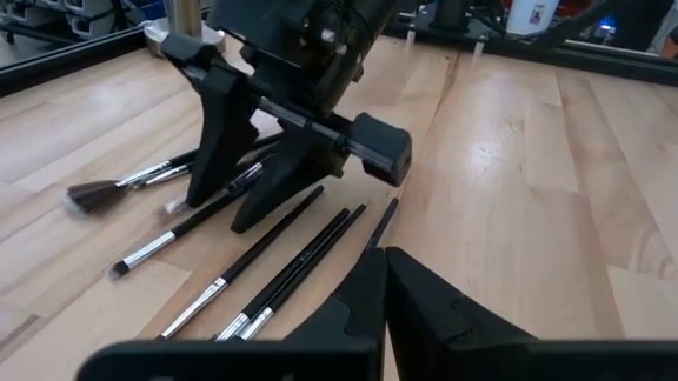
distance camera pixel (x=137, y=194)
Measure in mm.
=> 267 mm.
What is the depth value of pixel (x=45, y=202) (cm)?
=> 25.5 cm.
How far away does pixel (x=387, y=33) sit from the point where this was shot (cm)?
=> 63.0 cm.
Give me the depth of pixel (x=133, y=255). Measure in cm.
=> 22.0 cm.
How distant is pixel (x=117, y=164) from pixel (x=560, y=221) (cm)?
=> 33.4 cm.
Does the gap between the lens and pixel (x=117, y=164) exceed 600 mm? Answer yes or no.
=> No.
